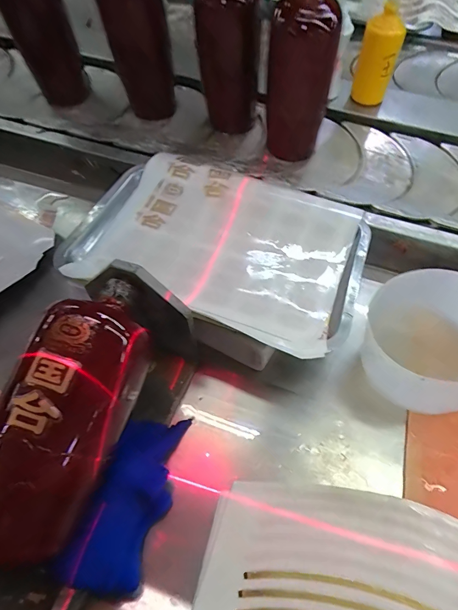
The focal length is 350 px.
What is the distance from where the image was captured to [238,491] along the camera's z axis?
29.7 centimetres

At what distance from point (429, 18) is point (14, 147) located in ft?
2.444

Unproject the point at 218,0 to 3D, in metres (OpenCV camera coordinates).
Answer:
(-0.010, -0.353, 0.448)

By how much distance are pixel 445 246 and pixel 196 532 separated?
1.362 feet

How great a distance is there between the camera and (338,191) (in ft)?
1.580

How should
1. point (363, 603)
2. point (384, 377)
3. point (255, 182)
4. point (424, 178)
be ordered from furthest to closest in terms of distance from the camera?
1. point (424, 178)
2. point (255, 182)
3. point (384, 377)
4. point (363, 603)

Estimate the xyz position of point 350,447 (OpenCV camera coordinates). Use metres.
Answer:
(0.116, 0.137, 0.315)

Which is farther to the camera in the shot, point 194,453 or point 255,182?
point 255,182

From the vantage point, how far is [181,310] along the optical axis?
295 mm

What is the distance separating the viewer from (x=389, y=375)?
324 mm

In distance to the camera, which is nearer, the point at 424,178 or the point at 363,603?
the point at 363,603

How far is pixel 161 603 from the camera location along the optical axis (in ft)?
0.812

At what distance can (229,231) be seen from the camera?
411mm

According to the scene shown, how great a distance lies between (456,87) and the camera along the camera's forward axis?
62.0cm

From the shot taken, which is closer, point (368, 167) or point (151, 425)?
point (151, 425)

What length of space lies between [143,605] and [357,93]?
687mm

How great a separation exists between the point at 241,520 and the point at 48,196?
49.0 centimetres

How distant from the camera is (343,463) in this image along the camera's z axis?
0.305 m

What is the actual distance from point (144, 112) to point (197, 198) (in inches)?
8.99

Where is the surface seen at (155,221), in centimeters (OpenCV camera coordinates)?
(-8.2, -9.2, 41.2)

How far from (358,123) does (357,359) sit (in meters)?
0.397

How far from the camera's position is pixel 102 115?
2.124 ft

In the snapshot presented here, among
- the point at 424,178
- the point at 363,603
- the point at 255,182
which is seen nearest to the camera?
the point at 363,603
